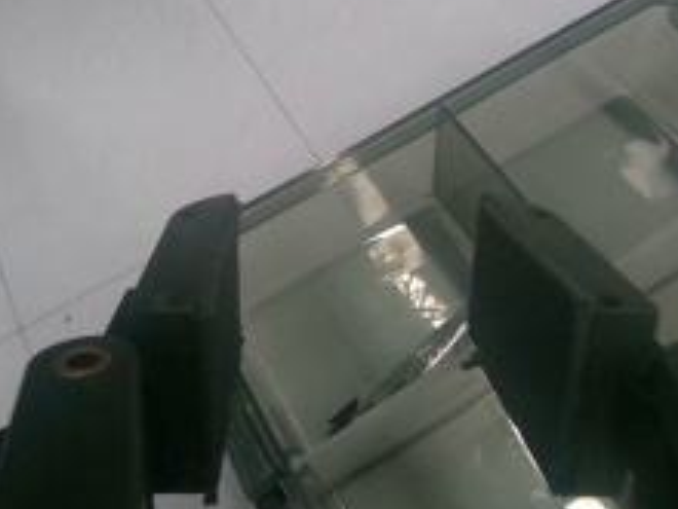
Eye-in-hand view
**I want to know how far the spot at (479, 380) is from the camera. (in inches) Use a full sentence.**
The spot at (479, 380) has a depth from the camera of 6.0 inches.

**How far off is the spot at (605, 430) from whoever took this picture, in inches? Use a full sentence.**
The spot at (605, 430) sits 3.1 inches from the camera.

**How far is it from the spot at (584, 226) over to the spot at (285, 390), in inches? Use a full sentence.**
Taking depth into account, the spot at (584, 226) and the spot at (285, 390) are 3.4 inches apart.

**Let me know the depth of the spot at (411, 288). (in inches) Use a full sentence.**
The spot at (411, 288) lies at roughly 6.7 inches from the camera.

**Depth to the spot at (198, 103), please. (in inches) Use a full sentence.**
Looking through the camera, the spot at (198, 103) is about 7.9 inches away.

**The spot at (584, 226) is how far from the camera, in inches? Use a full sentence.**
The distance between the lens and the spot at (584, 226) is 6.9 inches.

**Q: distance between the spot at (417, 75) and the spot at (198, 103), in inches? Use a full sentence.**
distance from the spot at (417, 75) to the spot at (198, 103) is roughly 2.6 inches

